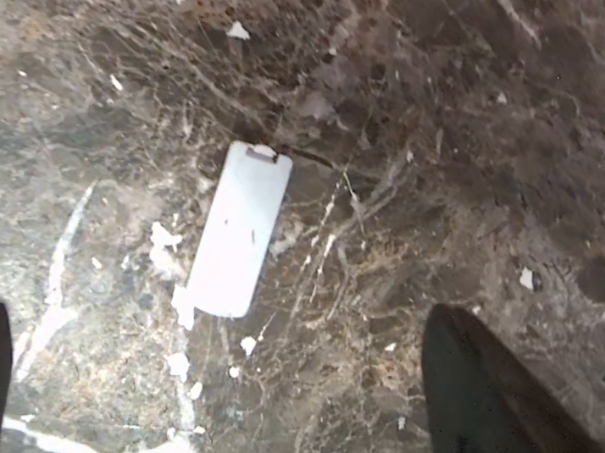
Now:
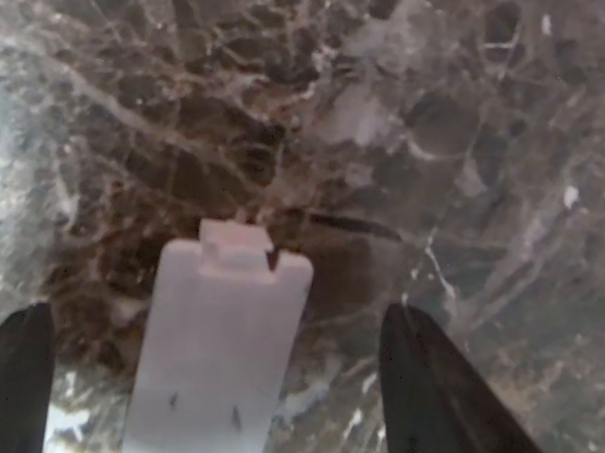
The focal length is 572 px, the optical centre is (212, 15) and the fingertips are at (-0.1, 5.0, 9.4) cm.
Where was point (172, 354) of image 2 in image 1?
[227, 197]
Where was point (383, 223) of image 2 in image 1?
[324, 157]
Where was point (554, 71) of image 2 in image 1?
[401, 96]
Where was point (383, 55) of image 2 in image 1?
[327, 79]
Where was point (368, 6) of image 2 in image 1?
[321, 57]
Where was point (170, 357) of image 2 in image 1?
[226, 199]
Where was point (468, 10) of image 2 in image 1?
[363, 64]
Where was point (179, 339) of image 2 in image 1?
[231, 190]
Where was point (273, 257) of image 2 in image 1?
[275, 157]
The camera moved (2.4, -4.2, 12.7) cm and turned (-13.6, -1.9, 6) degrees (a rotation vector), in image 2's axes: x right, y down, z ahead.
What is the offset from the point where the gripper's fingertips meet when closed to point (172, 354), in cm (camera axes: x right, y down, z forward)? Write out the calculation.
Match in image 1: (227, 197)
Lens distortion: small
Corrected for the turn = (227, 197) rotated by (13.6, 1.9, -6) degrees = (256, 53)
Shift in y = 53 - 354 = -301 px
Pixels from centre = 53 - 15 = 38 px
Depth = (focal length * move down - pixels from centre * move ahead) / shift = (572 * (-4.2) - 38 * 12.7) / (-301) = (-2402.4 - 482.6) / (-301) = -2885 / (-301) = 9.6 cm
Right of the camera: about -0.7 cm
Down from the camera: about 5.3 cm
From the fingertips = (right, down, depth) - fingertips = (-0.7, 5.3, 9.6) - (-0.1, 5.0, 9.4) = (-0.6, 0.3, 0.2) cm
Between the fingers? yes
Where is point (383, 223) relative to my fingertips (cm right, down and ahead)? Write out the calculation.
Match in image 1: (324, 157)
Lens distortion: small
Corrected for the turn = (324, 157) rotated by (13.6, 1.9, -6) degrees = (348, 6)
Shift in y = 6 - 223 = -217 px
Pixels from centre = 6 - 15 = -9 px
Depth = (focal length * move down - pixels from centre * move ahead) / shift = (572 * (-4.2) - (-9) * 12.7) / (-217) = (-2402.4 - (-114.3)) / (-217) = -2288.1 / (-217) = 10.5 cm
Right of the camera: about 3.2 cm
Down from the camera: about 3.6 cm
From the fingertips = (right, down, depth) - fingertips = (3.2, 3.6, 10.5) - (-0.1, 5.0, 9.4) = (3.3, -1.4, 1.1) cm
Between the fingers? no
